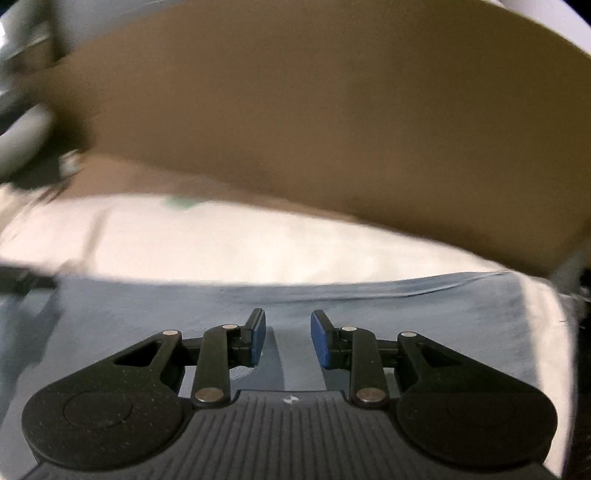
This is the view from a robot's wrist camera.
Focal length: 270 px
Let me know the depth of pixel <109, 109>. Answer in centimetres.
30.5 centimetres
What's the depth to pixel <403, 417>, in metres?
0.048 metres
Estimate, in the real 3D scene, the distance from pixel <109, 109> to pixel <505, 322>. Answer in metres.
0.539 metres
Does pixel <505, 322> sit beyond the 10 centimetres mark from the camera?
Yes
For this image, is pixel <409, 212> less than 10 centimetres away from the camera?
No
